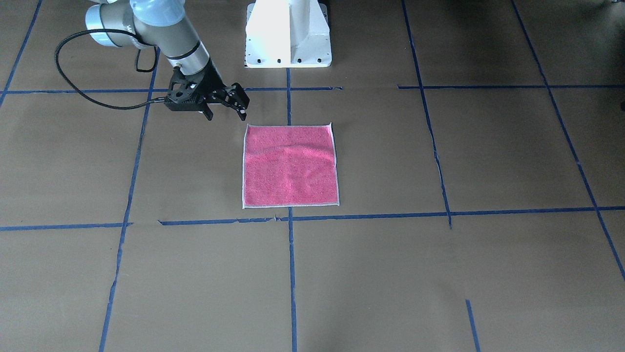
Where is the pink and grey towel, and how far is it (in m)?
(283, 165), 0.887 m
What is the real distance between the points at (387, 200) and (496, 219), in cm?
27.8
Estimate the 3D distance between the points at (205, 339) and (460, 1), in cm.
130.6
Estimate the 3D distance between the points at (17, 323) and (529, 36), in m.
1.617
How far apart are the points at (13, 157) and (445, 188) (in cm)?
112.1
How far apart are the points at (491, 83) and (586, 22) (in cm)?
50.6
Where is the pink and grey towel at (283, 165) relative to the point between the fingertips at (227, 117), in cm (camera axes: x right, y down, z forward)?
13.7, 11.9, 4.6
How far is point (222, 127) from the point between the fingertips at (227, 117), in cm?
9.9
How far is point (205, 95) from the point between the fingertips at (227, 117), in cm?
12.4
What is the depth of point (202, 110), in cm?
80.8
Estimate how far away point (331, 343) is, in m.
0.726
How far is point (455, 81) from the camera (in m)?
1.035
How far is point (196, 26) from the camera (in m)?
1.078
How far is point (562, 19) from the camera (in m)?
1.178
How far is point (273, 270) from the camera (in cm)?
78.2
